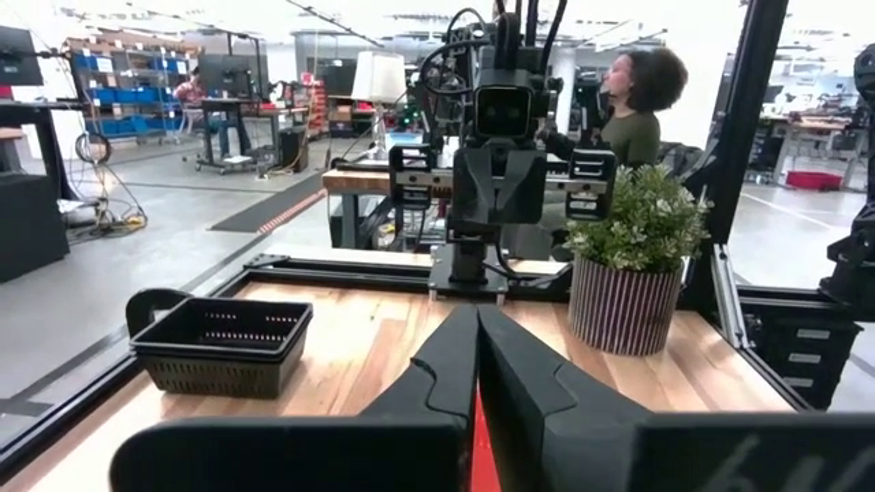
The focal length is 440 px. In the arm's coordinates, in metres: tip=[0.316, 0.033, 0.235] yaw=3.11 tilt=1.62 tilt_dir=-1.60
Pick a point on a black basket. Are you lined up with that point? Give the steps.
Black basket: at (220, 349)
Where the gripper would land if lowered straight down: below the image
Offset right in the image ≈ -0.223 m
Offset up in the image ≈ 0.289 m
Image right, in the arm's axes = (cos(yaw), sin(yaw)) = (cos(3.11), sin(3.11)) = (-1.000, 0.032)
Image up, in the arm's axes = (-sin(yaw), cos(yaw)) = (-0.032, -1.000)
Move = offset right × image right + offset up × image up = -0.223 × (-1.000, 0.032) + 0.289 × (-0.032, -1.000) = (0.214, -0.296) m
New position = tip + move = (0.316, 0.033) + (0.214, -0.296) = (0.530, -0.263) m
Length of the move = √(0.214² + (-0.296)²) = 0.365 m
Lined up (within 0.02 m)? 0.365 ≥ 0.02, so no
